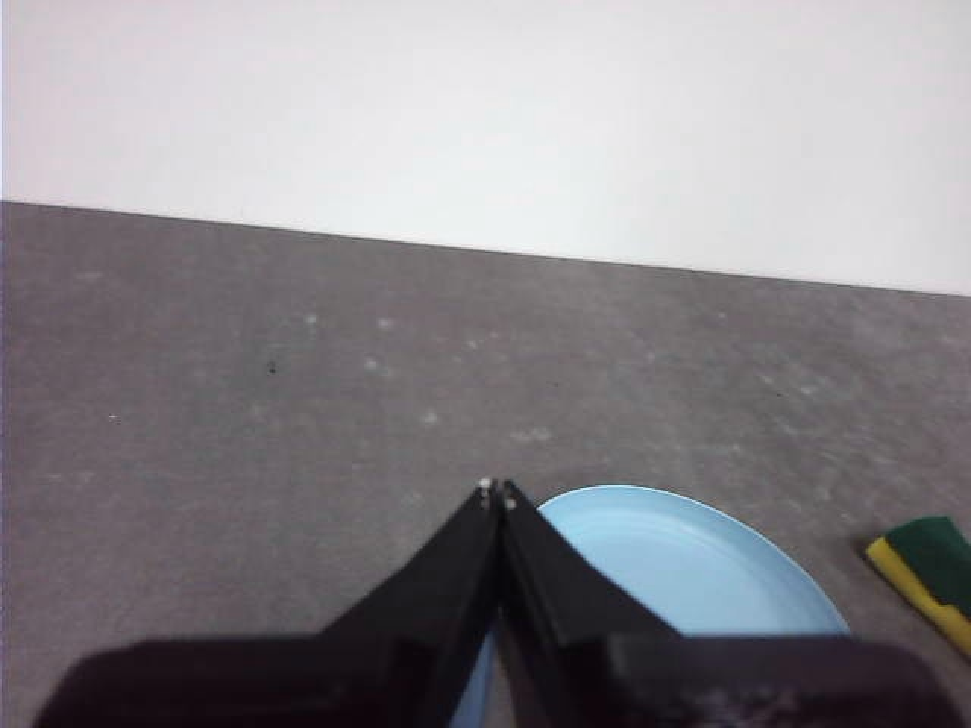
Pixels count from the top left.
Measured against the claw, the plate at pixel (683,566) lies right.
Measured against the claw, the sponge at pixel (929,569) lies right.
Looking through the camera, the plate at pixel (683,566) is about 43.1 centimeters away.
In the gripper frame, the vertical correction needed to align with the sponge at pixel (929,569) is 20.3 centimeters down.
